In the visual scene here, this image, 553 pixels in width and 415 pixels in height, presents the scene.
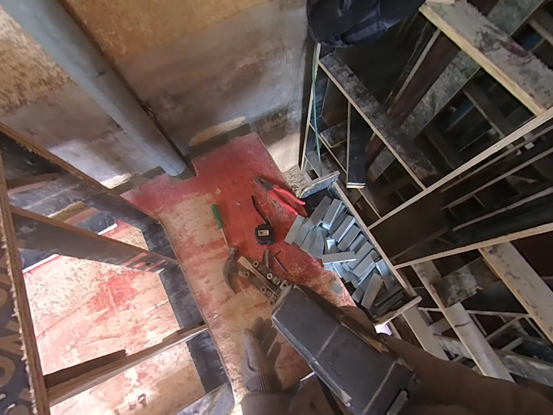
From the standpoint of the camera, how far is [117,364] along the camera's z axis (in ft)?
1.117

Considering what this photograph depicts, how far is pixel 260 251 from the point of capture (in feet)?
2.607

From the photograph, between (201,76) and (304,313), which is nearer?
(304,313)

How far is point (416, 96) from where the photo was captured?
2.431ft

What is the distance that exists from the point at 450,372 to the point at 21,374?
19.27 inches

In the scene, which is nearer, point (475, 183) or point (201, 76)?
point (201, 76)

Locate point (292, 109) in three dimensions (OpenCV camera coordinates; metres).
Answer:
(0.071, -0.432, 1.063)

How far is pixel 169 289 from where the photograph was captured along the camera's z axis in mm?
742

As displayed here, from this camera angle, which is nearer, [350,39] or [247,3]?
[350,39]

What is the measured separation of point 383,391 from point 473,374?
0.215 m

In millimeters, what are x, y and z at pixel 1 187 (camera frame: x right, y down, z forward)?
(-332, -24, 291)

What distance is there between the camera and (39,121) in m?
0.582

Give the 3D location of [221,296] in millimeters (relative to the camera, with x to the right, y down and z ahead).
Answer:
(-171, 277, 749)

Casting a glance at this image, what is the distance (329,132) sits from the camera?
103.6 cm

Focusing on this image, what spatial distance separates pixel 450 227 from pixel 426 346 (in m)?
0.791

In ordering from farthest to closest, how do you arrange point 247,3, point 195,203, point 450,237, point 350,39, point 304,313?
point 450,237 → point 195,203 → point 247,3 → point 350,39 → point 304,313

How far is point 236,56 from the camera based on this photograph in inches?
27.78

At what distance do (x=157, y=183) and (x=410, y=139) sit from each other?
84.0cm

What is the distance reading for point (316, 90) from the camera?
897 mm

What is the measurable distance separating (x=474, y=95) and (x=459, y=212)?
0.655 meters

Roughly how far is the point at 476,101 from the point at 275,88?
2.987 feet

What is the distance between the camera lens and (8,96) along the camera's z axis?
0.512m

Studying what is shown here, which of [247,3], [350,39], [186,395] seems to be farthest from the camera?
[186,395]
